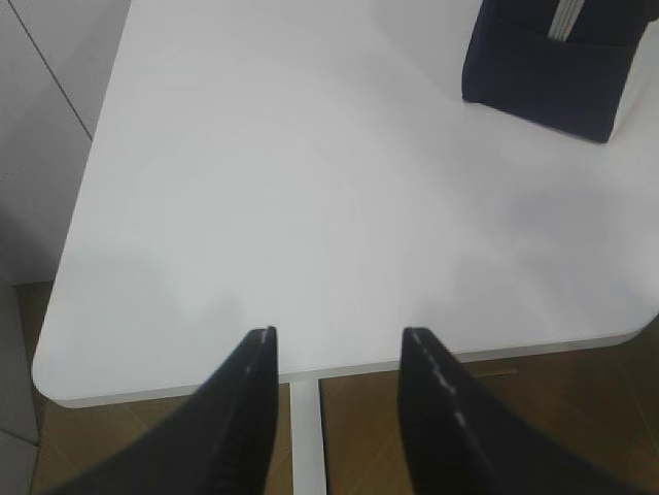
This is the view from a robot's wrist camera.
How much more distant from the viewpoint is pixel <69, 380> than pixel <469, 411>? 272 mm
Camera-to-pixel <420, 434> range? 98 mm
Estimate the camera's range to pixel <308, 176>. 445 mm
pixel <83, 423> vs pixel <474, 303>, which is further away pixel <83, 423>
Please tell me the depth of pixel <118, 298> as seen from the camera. 388 mm
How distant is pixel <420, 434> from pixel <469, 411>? 20 mm
